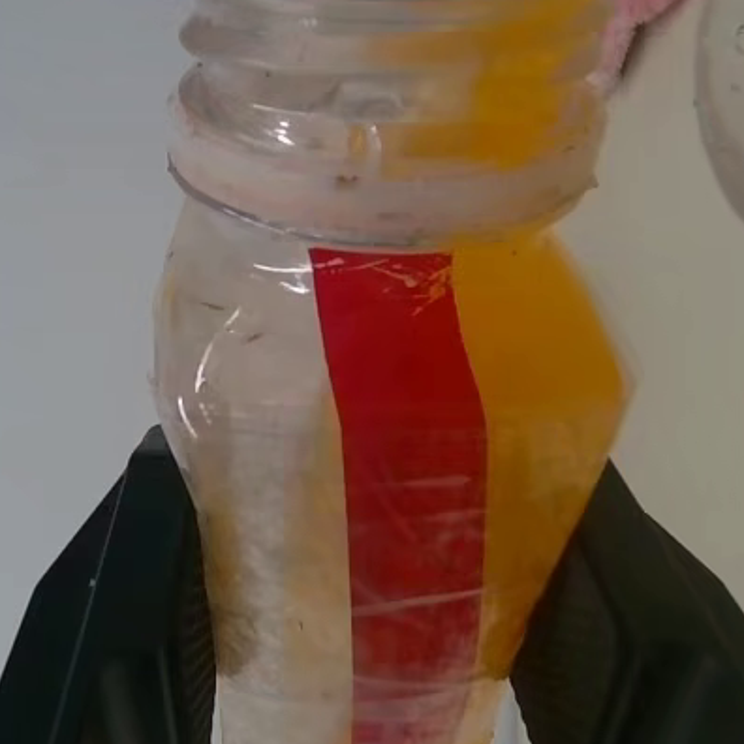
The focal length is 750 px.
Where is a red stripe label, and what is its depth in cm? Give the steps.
Location: (406, 451)
Opposite edges: (348, 532), (483, 524)
Apparent span = √((483 − 348)² + (532 − 524)²) = 135 px
Real span ≈ 1.1 cm
Distance = focal length × real span ÷ apparent span = 750 × 1.1 ÷ 135 = 6.1 cm
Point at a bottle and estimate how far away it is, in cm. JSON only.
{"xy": [453, 448], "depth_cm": 6.0}
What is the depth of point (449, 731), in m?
0.08
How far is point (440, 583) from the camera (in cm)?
6.5
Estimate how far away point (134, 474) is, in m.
0.07
